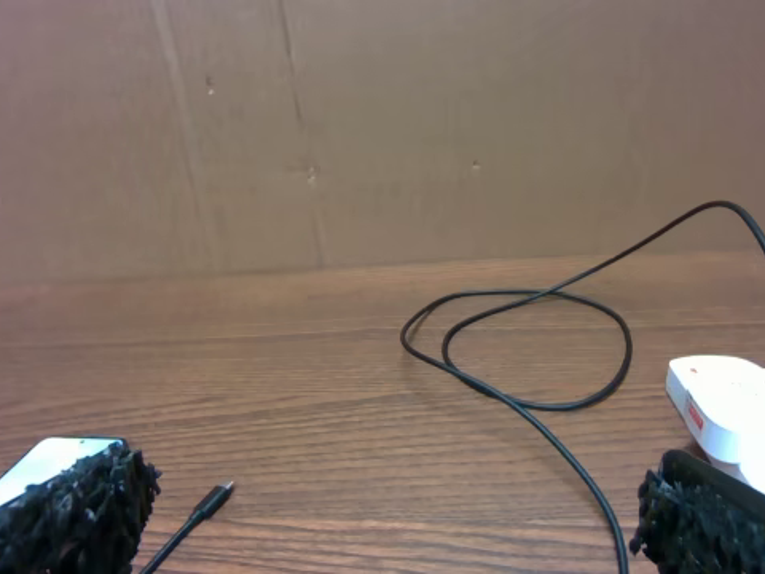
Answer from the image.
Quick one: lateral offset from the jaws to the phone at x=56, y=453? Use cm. Left: 24.9 centimeters
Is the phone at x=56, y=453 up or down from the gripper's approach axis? Down
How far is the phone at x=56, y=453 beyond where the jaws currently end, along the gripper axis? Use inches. 8.2 inches
